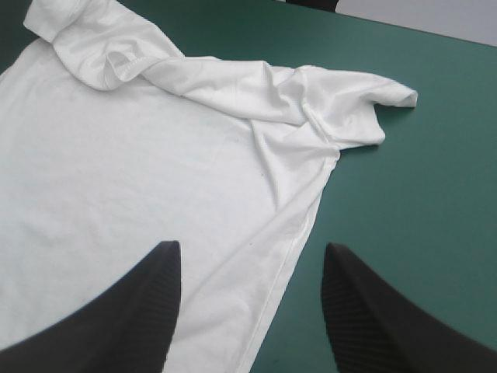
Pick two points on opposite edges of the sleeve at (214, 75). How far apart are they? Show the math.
Real span: about 56.4 cm
Edges: (25, 21), (376, 122)
Apparent span = sqrt((376 - 25)^2 + (122 - 21)^2) = 365 px
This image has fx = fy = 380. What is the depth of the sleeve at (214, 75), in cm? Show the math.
Distance = focal length * real span / apparent span = 380 * 56.4 / 365 = 58.7 cm
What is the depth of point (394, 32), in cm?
63.6
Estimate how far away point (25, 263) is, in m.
0.45
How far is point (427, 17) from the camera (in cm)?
65.7
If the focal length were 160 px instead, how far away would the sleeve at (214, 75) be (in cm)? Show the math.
Distance = focal length * real span / apparent span = 160 * 56.4 / 365 = 24.7 cm
